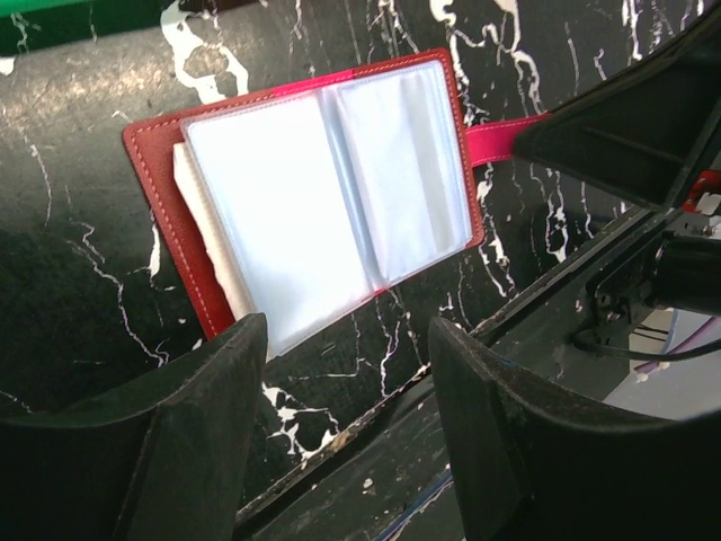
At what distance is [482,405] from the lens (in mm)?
89

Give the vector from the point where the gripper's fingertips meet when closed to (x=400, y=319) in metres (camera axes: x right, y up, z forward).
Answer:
(0.028, -0.006, 0.089)

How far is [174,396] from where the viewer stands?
0.08 meters

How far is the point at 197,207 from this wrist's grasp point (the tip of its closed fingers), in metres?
0.07

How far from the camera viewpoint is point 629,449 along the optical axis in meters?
0.04

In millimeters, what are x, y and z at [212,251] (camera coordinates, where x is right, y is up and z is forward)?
(-51, 8, 161)

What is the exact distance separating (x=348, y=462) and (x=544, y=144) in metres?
0.20

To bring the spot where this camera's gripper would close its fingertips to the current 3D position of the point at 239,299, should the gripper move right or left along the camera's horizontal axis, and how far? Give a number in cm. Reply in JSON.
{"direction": "left", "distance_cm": 4.1}

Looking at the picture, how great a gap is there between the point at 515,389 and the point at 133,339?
141 mm

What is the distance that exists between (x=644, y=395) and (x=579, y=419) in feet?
1.48

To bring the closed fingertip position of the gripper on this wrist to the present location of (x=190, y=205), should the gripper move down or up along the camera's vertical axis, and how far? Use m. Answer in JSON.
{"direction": "up", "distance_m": 0.042}

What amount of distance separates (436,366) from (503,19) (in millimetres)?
210

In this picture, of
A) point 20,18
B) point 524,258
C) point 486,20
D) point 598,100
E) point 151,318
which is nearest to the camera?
point 20,18

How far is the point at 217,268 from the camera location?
16.3 centimetres

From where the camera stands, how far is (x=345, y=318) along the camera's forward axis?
0.716 feet

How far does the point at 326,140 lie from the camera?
0.604 feet

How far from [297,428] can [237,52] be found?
0.17 m

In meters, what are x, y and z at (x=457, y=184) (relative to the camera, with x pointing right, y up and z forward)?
(0.054, 0.046, 0.227)

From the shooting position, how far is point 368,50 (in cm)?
20.1

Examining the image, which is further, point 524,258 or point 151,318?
point 524,258

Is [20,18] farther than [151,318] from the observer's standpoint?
No

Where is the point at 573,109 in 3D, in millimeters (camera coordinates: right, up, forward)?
(106, 78, 208)

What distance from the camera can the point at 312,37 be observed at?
0.19 metres

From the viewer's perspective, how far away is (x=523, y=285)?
0.29m

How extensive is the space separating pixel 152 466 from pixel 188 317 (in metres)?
0.12

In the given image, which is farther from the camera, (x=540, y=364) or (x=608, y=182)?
(x=540, y=364)

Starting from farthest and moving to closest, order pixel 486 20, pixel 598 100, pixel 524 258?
pixel 524 258
pixel 486 20
pixel 598 100
